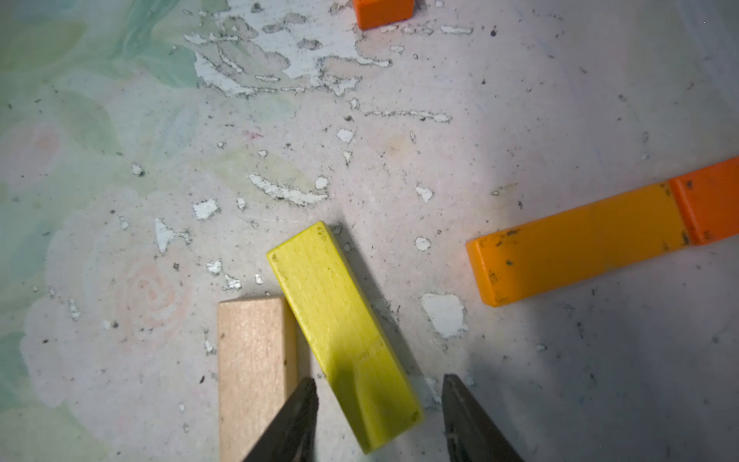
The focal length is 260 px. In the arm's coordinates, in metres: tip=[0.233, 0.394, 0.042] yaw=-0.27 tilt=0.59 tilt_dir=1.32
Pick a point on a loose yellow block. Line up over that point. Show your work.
Loose yellow block: at (344, 332)
Spot straight below the gripper: (374, 375)
Error right in the image ≈ -0.013 m
Error up in the image ≈ 0.015 m
Image right, in the arm's axes = (cos(yaw), sin(yaw)) = (cos(-0.27), sin(-0.27)) = (0.964, -0.267)
Image up, in the arm's axes = (-sin(yaw), cos(yaw)) = (0.267, 0.964)
Move = error right × image right + error up × image up = -0.013 × (0.964, -0.267) + 0.015 × (0.267, 0.964) = (-0.009, 0.018) m
New position = tip + move = (0.233, 0.394) + (-0.009, 0.018) = (0.224, 0.412) m
Length of the move = √((-0.009)² + 0.018²) = 0.02012 m
Lined up already (within 0.02 m)? 0.02012 ≥ 0.02, so no
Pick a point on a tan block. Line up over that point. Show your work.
Tan block: at (251, 368)
Spot straight below the gripper: (374, 375)
Error right in the image ≈ -0.053 m
Error up in the image ≈ 0.000 m
Image right, in the arm's axes = (cos(yaw), sin(yaw)) = (cos(-0.27), sin(-0.27)) = (0.964, -0.267)
Image up, in the arm's axes = (-sin(yaw), cos(yaw)) = (0.267, 0.964)
Move = error right × image right + error up × image up = -0.053 × (0.964, -0.267) + 0.000 × (0.267, 0.964) = (-0.051, 0.014) m
New position = tip + move = (0.233, 0.394) + (-0.051, 0.014) = (0.182, 0.408) m
Length of the move = √((-0.051)² + 0.014²) = 0.053 m
Lined up already (within 0.02 m)? 0.053 ≥ 0.02, so no
